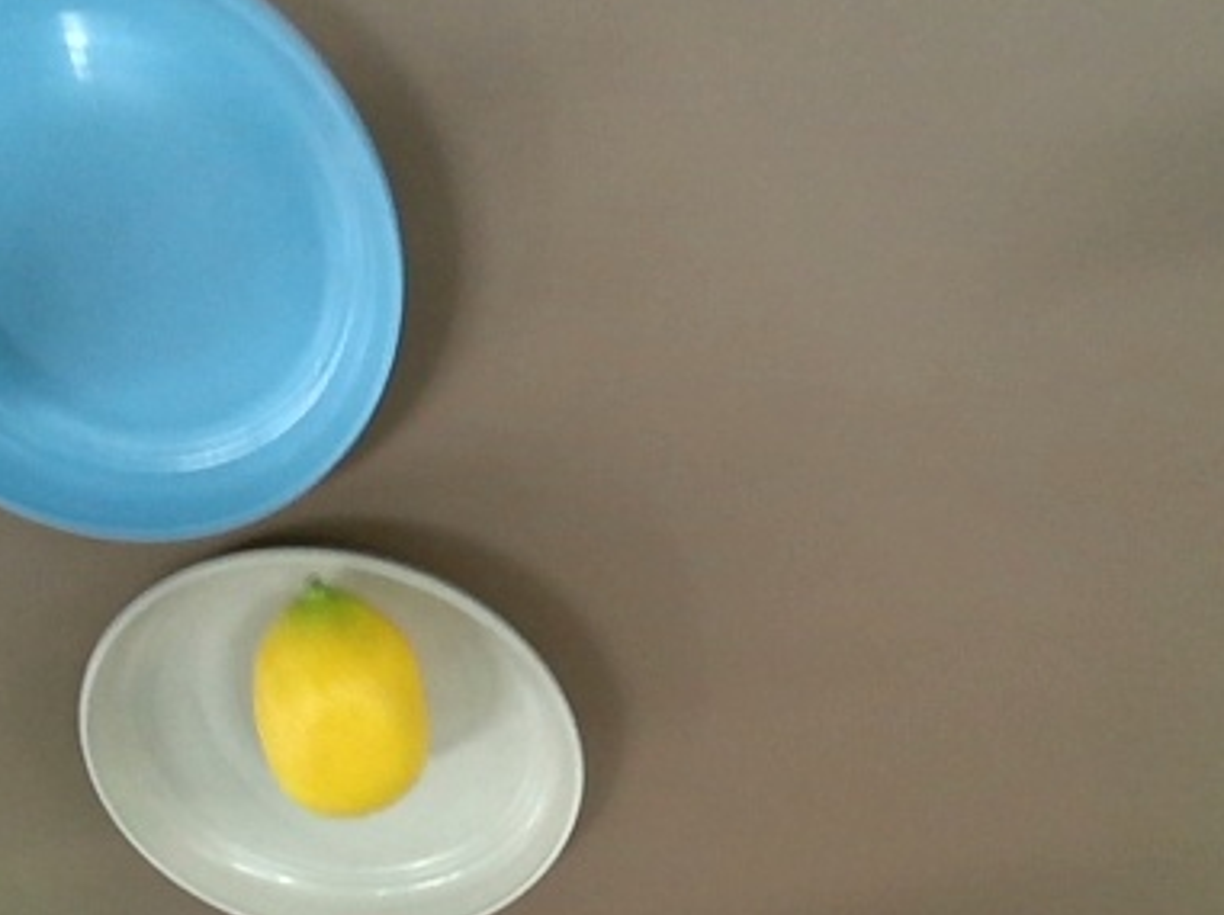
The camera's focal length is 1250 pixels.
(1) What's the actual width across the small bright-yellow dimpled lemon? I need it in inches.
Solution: 2.3 inches.
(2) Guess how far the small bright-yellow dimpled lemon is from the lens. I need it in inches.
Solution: 16.4 inches.
